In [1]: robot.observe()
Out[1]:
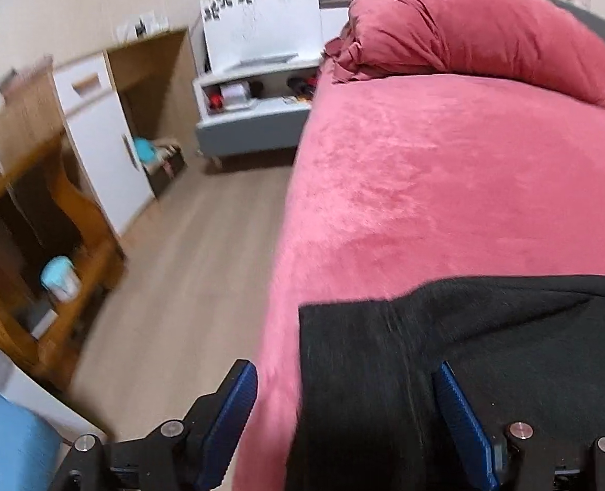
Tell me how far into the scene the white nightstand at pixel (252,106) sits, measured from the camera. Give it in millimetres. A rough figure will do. 1292
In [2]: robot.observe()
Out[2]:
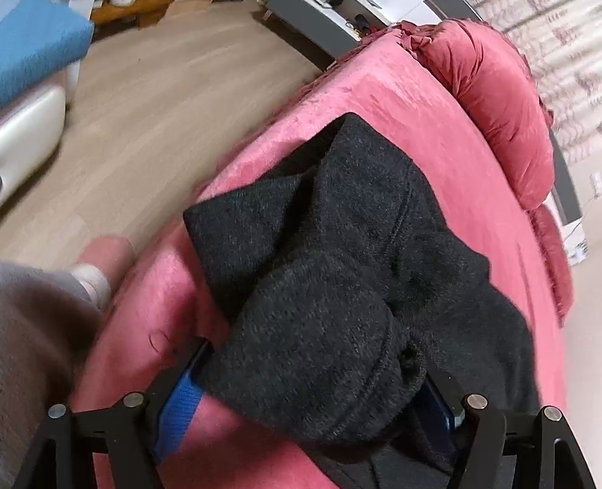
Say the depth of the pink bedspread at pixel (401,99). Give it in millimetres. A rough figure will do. 371
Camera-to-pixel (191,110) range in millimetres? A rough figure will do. 740
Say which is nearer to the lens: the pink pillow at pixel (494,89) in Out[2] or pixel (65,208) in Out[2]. pixel (65,208) in Out[2]
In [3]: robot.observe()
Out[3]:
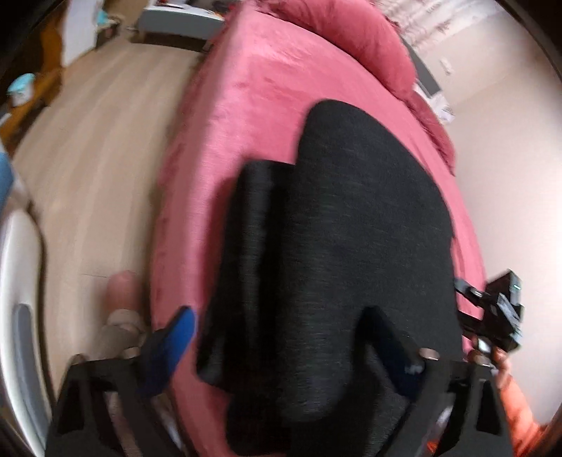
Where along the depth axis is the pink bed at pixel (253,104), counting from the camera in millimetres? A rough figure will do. 188
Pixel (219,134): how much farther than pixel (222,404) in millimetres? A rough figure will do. 61
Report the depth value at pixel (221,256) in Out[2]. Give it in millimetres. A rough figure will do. 120
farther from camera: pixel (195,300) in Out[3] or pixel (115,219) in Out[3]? pixel (115,219) in Out[3]
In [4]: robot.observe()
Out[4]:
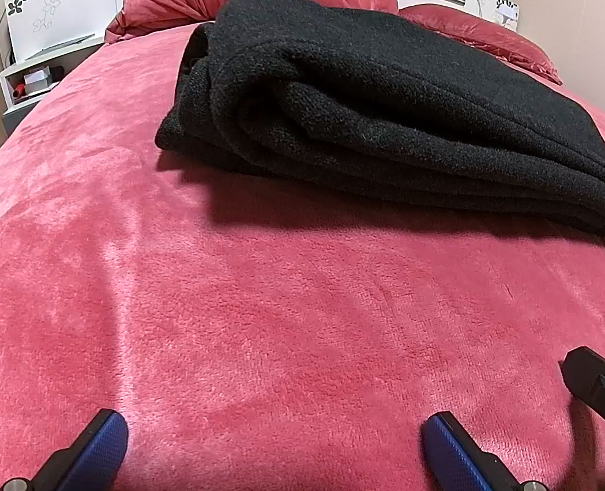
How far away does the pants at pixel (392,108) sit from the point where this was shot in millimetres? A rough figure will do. 131
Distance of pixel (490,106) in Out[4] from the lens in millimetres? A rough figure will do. 138
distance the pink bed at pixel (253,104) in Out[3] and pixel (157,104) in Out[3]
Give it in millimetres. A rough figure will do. 753
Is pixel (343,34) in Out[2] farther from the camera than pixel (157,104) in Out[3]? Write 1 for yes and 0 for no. 1
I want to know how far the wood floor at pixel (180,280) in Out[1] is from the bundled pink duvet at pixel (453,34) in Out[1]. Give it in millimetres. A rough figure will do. 984
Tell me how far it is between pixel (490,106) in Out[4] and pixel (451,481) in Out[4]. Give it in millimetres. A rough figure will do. 150
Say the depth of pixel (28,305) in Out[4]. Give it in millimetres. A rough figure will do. 128
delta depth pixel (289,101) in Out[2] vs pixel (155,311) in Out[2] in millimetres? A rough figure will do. 909
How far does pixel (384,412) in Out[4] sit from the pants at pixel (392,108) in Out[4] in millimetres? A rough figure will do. 112
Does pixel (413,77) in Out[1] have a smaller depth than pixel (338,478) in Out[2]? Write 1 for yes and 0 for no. 0
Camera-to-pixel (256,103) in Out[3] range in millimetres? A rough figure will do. 191
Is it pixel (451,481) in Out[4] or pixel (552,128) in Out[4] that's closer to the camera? pixel (451,481) in Out[4]
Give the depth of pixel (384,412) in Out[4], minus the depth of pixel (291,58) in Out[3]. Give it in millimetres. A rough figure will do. -166
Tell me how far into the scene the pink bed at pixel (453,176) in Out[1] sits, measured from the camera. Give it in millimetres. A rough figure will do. 268
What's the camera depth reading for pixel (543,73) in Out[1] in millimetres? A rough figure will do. 553
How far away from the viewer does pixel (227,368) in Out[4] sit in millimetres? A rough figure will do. 115
